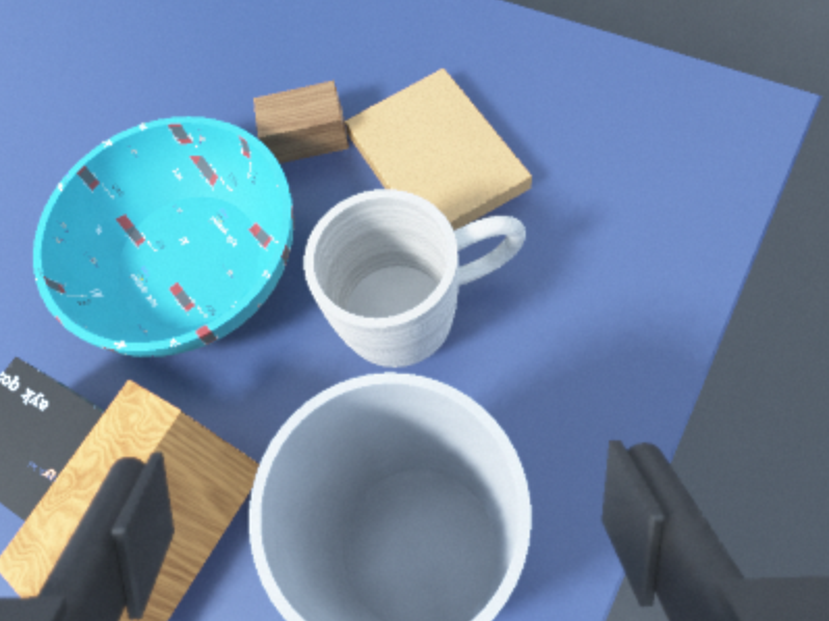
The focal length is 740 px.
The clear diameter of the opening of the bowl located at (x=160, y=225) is 0.145 meters.
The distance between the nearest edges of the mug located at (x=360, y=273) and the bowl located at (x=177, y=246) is 0.023 meters.
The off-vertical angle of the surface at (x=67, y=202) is 12°.
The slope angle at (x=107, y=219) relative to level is 47°.
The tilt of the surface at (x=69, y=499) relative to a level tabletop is 23°.
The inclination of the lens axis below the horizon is 66°.
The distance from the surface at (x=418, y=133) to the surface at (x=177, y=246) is 0.170 meters.
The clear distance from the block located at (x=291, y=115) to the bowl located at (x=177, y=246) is 0.010 meters.
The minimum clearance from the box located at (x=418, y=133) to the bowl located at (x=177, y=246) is 0.059 meters.
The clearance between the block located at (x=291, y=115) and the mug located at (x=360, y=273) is 0.088 meters.
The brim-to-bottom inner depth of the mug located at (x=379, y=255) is 0.071 meters.
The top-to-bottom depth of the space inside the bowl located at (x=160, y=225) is 0.044 meters.
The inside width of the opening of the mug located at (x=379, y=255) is 0.068 meters.
